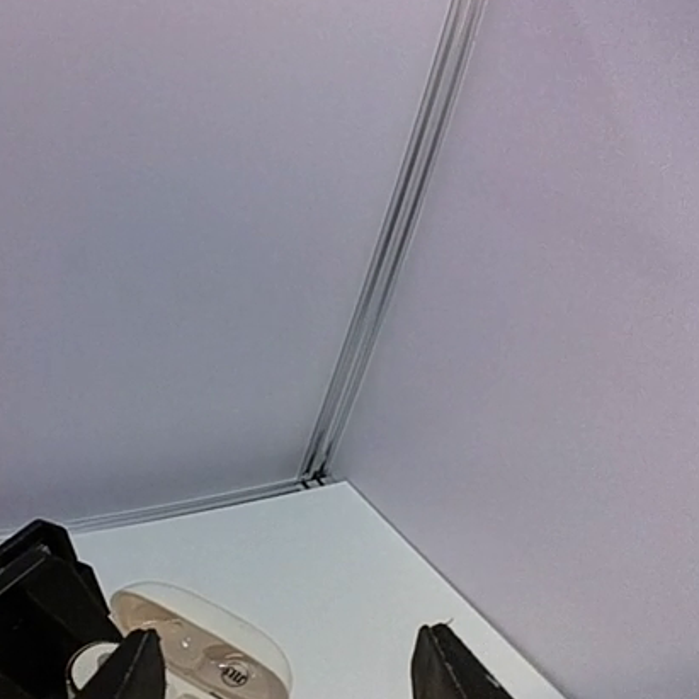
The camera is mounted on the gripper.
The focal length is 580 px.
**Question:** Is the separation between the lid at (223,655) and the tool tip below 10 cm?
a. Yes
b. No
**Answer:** a. Yes

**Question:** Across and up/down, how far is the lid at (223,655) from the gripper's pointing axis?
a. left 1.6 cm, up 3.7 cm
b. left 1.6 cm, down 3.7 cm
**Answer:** b. left 1.6 cm, down 3.7 cm

